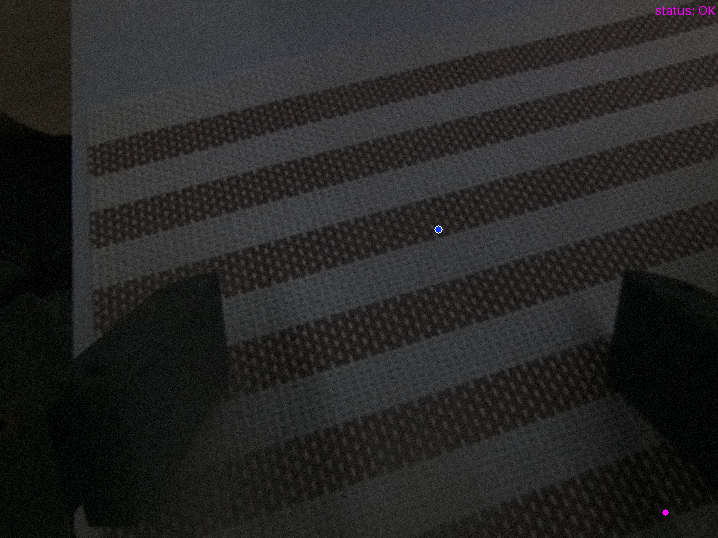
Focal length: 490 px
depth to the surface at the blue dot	12 cm
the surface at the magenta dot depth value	9 cm
